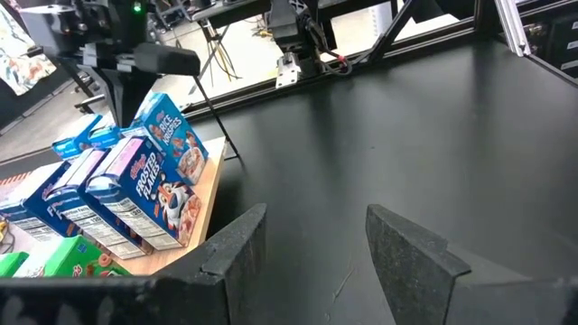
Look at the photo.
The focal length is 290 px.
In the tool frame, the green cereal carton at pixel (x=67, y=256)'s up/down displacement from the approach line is seventy-eight millimetres down.
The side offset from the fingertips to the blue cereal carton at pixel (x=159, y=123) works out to one hundred eighty-two millimetres to the left.
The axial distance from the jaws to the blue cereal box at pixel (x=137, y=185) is one hundred sixty-seven millimetres.
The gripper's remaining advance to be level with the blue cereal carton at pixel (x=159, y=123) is two hundred seventy-six millimetres.
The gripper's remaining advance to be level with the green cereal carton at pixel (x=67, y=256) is seventy-seven millimetres.
